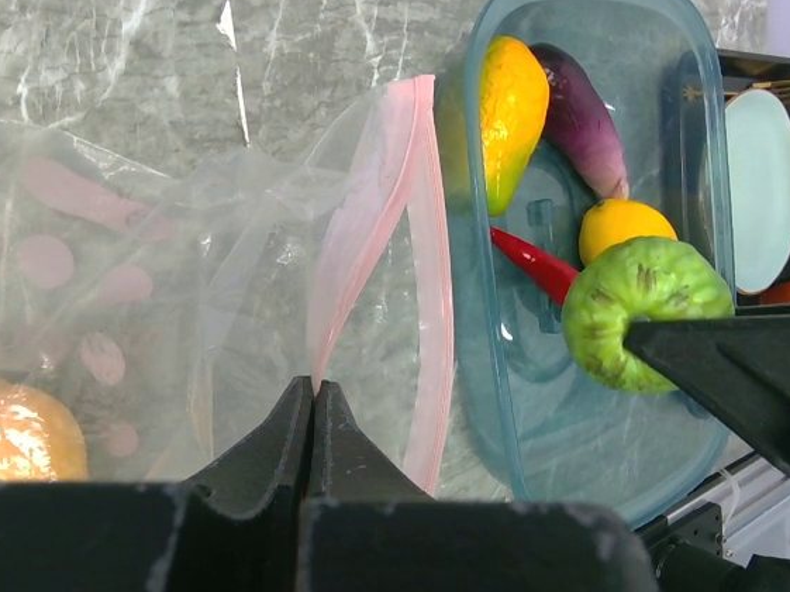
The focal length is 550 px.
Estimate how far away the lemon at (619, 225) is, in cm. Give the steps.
Actual span ≈ 6.0 cm
Opposite edges: (579, 237), (660, 214)
Span in pixels = √((660 - 579)² + (237 - 214)²) = 84 px
Depth = focal length · actual span / span in pixels = 550 · 6.0 / 84 = 39.3 cm
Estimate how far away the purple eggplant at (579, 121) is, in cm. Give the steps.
Actual span ≈ 4.4 cm
Opposite edges: (546, 137), (606, 110)
Span in pixels = √((606 - 546)² + (137 - 110)²) = 66 px
Depth = focal length · actual span / span in pixels = 550 · 4.4 / 66 = 36.7 cm
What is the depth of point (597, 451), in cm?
48.5
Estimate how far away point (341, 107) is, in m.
0.340
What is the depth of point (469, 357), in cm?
36.5
